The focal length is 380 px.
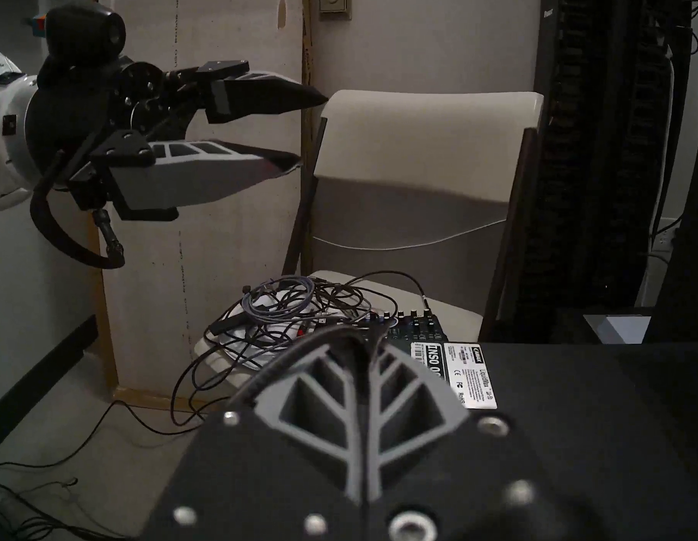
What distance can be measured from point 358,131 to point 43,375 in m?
1.233

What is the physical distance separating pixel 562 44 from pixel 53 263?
5.210 ft

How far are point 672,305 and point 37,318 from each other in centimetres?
154.7

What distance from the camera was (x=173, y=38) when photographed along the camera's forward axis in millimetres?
857

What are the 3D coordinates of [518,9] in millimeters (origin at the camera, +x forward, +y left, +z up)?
(827, -432, 662)

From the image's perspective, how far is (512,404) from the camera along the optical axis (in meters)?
0.253

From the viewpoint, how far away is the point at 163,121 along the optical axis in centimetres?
22.0

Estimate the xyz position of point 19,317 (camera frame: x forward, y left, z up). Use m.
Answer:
(1.003, 0.993, -0.154)

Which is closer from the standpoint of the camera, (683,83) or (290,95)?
(290,95)

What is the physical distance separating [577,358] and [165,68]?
1068mm

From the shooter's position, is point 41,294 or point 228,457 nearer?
point 228,457

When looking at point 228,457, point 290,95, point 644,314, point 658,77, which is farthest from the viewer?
point 644,314

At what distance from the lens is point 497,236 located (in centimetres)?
111.1

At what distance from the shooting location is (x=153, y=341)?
109.3 cm

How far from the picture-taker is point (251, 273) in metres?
1.012

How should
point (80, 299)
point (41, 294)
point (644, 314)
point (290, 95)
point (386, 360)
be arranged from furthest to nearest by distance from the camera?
1. point (80, 299)
2. point (41, 294)
3. point (644, 314)
4. point (290, 95)
5. point (386, 360)

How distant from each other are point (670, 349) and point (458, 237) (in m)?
0.861

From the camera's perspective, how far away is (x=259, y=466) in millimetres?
66

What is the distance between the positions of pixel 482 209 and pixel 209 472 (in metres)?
1.128

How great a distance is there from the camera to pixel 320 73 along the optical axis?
0.956 meters

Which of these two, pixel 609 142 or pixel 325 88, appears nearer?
pixel 609 142

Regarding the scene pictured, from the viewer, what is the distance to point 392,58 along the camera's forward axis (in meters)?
0.920

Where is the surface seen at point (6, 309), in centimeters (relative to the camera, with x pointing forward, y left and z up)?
(95.5, 99.7, -12.6)
